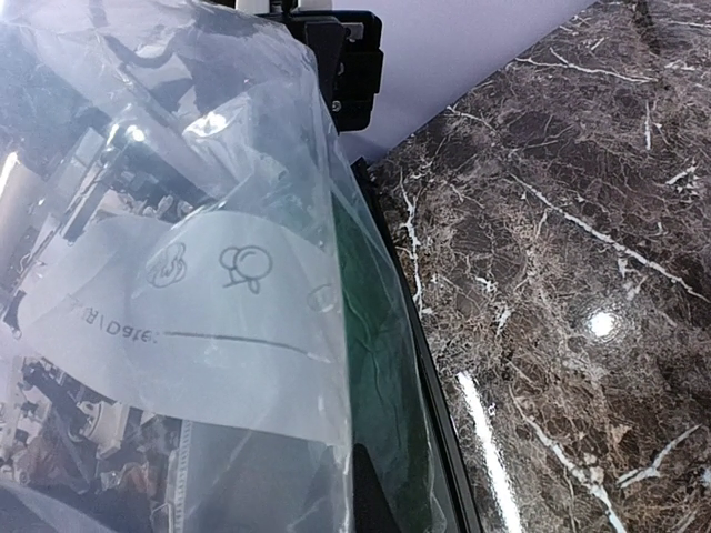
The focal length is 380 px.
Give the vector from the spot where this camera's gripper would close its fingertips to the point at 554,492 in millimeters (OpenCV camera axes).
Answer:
(153, 113, 123)

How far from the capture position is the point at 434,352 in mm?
369

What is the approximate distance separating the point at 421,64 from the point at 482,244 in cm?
38.5

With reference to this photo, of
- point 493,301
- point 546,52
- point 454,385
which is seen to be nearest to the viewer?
point 454,385

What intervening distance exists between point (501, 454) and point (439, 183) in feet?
1.214

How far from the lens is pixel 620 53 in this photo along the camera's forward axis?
39.1 centimetres

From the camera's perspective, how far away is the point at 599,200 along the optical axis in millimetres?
322

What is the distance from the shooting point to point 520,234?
0.374 meters

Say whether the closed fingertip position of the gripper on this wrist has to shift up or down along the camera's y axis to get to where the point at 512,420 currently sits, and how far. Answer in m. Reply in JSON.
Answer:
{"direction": "down", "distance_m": 0.073}

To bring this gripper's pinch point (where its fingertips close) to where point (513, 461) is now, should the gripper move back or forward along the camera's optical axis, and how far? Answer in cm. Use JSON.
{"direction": "forward", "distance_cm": 16.0}

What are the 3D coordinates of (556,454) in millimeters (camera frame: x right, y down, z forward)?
(159, 141, 233)

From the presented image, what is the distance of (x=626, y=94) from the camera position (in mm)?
354

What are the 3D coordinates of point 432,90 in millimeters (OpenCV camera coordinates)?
(157, -319, 625)

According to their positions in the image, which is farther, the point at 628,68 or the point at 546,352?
the point at 628,68

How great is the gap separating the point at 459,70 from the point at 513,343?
511mm

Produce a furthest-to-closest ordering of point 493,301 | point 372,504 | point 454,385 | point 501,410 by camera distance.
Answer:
point 493,301 > point 454,385 > point 501,410 > point 372,504

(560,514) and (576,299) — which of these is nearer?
(560,514)

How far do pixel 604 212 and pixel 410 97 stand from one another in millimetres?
435

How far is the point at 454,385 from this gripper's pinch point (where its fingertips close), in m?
0.266

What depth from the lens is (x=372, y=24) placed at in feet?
0.583

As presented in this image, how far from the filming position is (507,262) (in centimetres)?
36.8

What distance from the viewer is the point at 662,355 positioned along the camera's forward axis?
0.212 metres

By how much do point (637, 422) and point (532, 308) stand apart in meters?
0.144

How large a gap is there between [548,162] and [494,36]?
0.338 meters

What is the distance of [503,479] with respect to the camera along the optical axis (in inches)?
9.84

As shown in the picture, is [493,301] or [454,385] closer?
[454,385]

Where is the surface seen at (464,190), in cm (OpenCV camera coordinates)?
(15.6, -10.0, 47.3)
